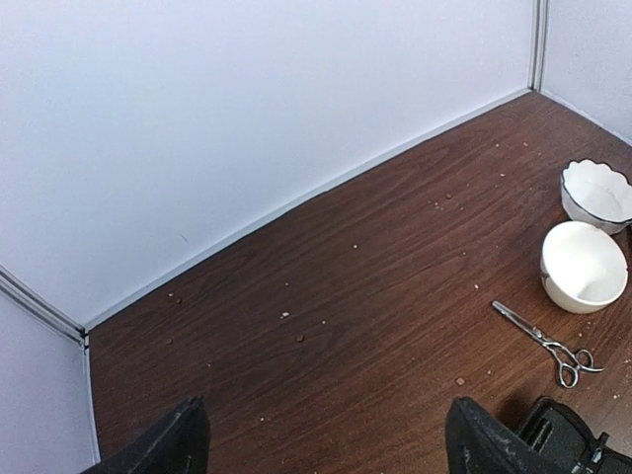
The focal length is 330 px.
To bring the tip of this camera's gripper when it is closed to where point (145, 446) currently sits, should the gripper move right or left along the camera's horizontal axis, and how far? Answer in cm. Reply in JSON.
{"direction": "left", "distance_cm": 4.3}

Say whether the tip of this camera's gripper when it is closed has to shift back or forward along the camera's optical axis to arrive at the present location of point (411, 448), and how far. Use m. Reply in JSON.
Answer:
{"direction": "forward", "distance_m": 0.202}

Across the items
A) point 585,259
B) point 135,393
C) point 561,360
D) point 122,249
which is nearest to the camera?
point 561,360

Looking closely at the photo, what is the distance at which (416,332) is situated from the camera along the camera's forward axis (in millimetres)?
377

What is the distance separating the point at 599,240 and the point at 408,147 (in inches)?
14.85

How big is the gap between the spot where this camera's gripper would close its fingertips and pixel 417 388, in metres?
0.282

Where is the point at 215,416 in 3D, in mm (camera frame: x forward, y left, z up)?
(365, 136, -212)

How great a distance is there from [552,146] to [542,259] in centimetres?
33.4

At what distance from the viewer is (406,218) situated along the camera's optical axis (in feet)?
1.602

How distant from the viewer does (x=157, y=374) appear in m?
0.419

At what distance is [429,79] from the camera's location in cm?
54.2

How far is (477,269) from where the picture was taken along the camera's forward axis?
40.7 centimetres

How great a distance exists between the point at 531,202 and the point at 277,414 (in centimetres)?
47.0

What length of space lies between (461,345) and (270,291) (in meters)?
0.266

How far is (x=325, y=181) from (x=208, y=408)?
0.413 m

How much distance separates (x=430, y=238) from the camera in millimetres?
456

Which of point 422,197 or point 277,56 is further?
point 422,197

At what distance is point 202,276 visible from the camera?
0.515m

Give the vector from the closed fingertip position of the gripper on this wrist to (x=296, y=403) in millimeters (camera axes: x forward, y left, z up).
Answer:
(264, 33, -129)

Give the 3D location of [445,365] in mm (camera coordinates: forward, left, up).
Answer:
(343, -137, -134)

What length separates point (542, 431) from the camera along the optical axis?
23.9 centimetres

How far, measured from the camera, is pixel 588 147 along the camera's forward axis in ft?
1.606

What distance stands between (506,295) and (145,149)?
20.42 inches

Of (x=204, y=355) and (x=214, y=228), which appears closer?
(x=204, y=355)

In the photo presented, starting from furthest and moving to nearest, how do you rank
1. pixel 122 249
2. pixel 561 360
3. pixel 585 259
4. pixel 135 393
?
pixel 122 249, pixel 135 393, pixel 585 259, pixel 561 360

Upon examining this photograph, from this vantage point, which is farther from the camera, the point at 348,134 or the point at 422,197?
the point at 348,134

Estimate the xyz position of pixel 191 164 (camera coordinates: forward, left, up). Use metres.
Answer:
(0.456, 0.198, 0.122)
